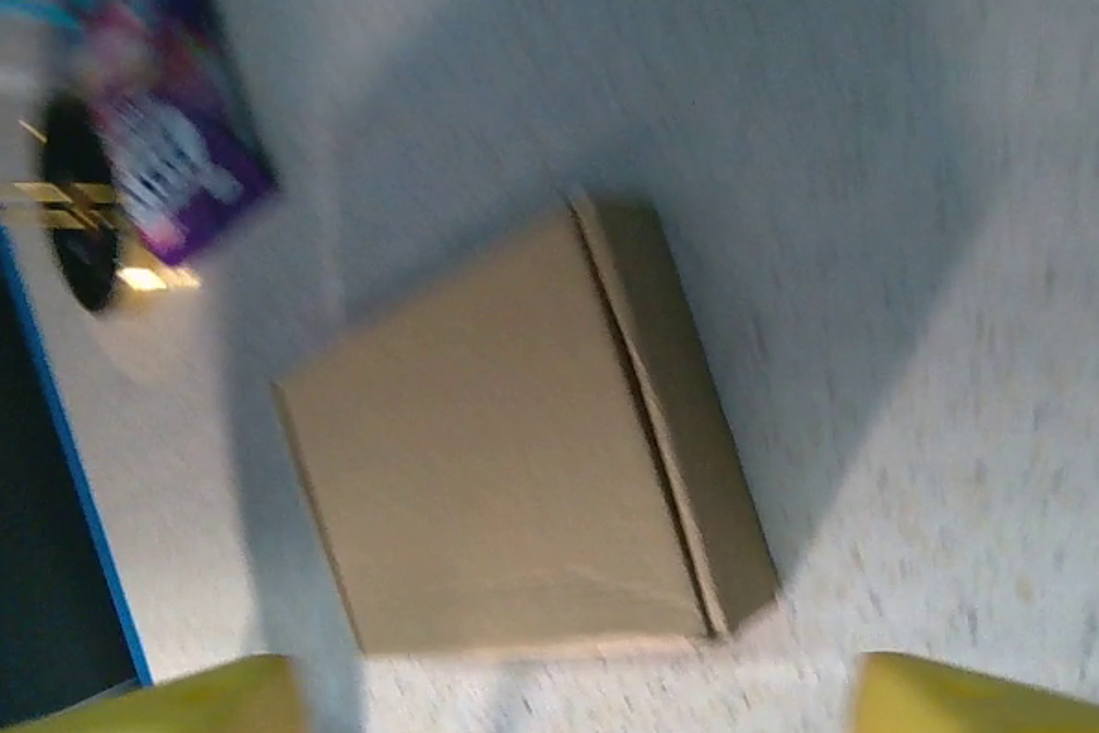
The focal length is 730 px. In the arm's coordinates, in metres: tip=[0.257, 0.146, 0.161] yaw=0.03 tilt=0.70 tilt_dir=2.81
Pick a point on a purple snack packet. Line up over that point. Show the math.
Purple snack packet: pixel (152, 74)
Where the gripper would land: (900, 444)
Error right in the picture ≈ -0.374 m
Error up in the picture ≈ 0.153 m
Picture right, in the arm's axes = (cos(yaw), sin(yaw)) = (cos(0.03), sin(0.03)) = (1.000, 0.030)
Picture up, in the arm's axes = (-sin(yaw), cos(yaw)) = (-0.030, 1.000)
Move = error right × picture right + error up × picture up = -0.374 × (1.000, 0.030) + 0.153 × (-0.030, 1.000) = (-0.379, 0.142) m
Goal = tip + move = (0.257, 0.146) + (-0.379, 0.142) = (-0.122, 0.288) m
Distance to move = √((-0.379)² + 0.142²) = 0.405 m
Lined up before the move (within 0.02 m)? 0.405 ≥ 0.02, so no
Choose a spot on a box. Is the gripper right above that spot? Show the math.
Box: pixel (514, 445)
Where the gripper would land: (900, 444)
Error right in the picture ≈ -0.112 m
Error up in the picture ≈ -0.008 m
Picture right, in the arm's axes = (cos(yaw), sin(yaw)) = (cos(0.03), sin(0.03)) = (1.000, 0.030)
Picture up, in the arm's axes = (-sin(yaw), cos(yaw)) = (-0.030, 1.000)
Move = error right × picture right + error up × picture up = -0.112 × (1.000, 0.030) + (-0.008) × (-0.030, 1.000) = (-0.112, -0.011) m
Goal = tip + move = (0.257, 0.146) + (-0.112, -0.011) = (0.145, 0.135) m
Distance to move = √((-0.112)² + (-0.011)²) = 0.113 m
Lined up (within 0.02 m)? 0.113 ≥ 0.02, so no
